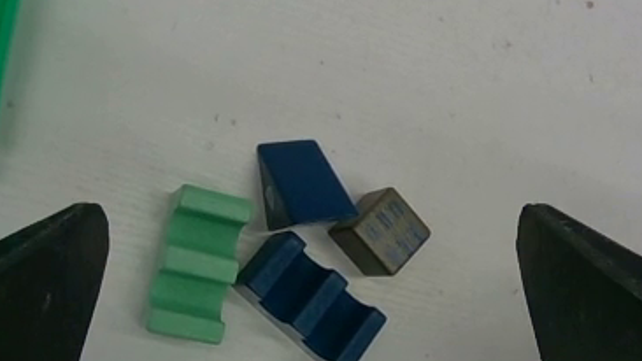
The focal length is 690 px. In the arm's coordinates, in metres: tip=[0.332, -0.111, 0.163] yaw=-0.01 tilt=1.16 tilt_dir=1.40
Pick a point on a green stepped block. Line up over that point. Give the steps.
Green stepped block: at (195, 263)
Where the gripper would land: (191, 295)
Gap right in the image ≈ -0.001 m
Gap up in the image ≈ 0.011 m
Image right, in the arm's axes = (cos(yaw), sin(yaw)) = (cos(-0.01), sin(-0.01)) = (1.000, -0.010)
Image up, in the arm's axes = (-sin(yaw), cos(yaw)) = (0.010, 1.000)
Move = gap right * image right + gap up * image up = -0.001 * (1.000, -0.010) + 0.011 * (0.010, 1.000) = (-0.001, 0.011) m
Target = tip + move = (0.332, -0.111) + (-0.001, 0.011) = (0.331, -0.100) m
Length of the move = sqrt((-0.001)^2 + 0.011^2) = 0.011 m
Already lined up (within 0.02 m)? 0.011 < 0.02, so yes
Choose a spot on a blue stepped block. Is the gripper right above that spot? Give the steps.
Blue stepped block: at (311, 300)
Where the gripper would land: (191, 295)
Gap right in the image ≈ 0.048 m
Gap up in the image ≈ -0.003 m
Image right, in the arm's axes = (cos(yaw), sin(yaw)) = (cos(-0.01), sin(-0.01)) = (1.000, -0.010)
Image up, in the arm's axes = (-sin(yaw), cos(yaw)) = (0.010, 1.000)
Move = gap right * image right + gap up * image up = 0.048 * (1.000, -0.010) + (-0.003) * (0.010, 1.000) = (0.048, -0.003) m
Target = tip + move = (0.332, -0.111) + (0.048, -0.003) = (0.380, -0.114) m
Length of the move = sqrt(0.048^2 + (-0.003)^2) = 0.048 m
Lined up (within 0.02 m)? 0.048 >= 0.02, so no
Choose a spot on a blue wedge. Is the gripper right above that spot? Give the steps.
Blue wedge: at (304, 183)
Where the gripper would land: (191, 295)
Gap right in the image ≈ 0.045 m
Gap up in the image ≈ 0.048 m
Image right, in the arm's axes = (cos(yaw), sin(yaw)) = (cos(-0.01), sin(-0.01)) = (1.000, -0.010)
Image up, in the arm's axes = (-sin(yaw), cos(yaw)) = (0.010, 1.000)
Move = gap right * image right + gap up * image up = 0.045 * (1.000, -0.010) + 0.048 * (0.010, 1.000) = (0.045, 0.048) m
Target = tip + move = (0.332, -0.111) + (0.045, 0.048) = (0.377, -0.063) m
Length of the move = sqrt(0.045^2 + 0.048^2) = 0.066 m
Lined up (within 0.02 m)? 0.066 >= 0.02, so no
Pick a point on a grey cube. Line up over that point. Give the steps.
Grey cube: at (381, 230)
Where the gripper would land: (191, 295)
Gap right in the image ≈ 0.080 m
Gap up in the image ≈ 0.029 m
Image right, in the arm's axes = (cos(yaw), sin(yaw)) = (cos(-0.01), sin(-0.01)) = (1.000, -0.010)
Image up, in the arm's axes = (-sin(yaw), cos(yaw)) = (0.010, 1.000)
Move = gap right * image right + gap up * image up = 0.080 * (1.000, -0.010) + 0.029 * (0.010, 1.000) = (0.080, 0.028) m
Target = tip + move = (0.332, -0.111) + (0.080, 0.028) = (0.412, -0.083) m
Length of the move = sqrt(0.080^2 + 0.028^2) = 0.085 m
Already lined up (within 0.02 m)? 0.085 >= 0.02, so no
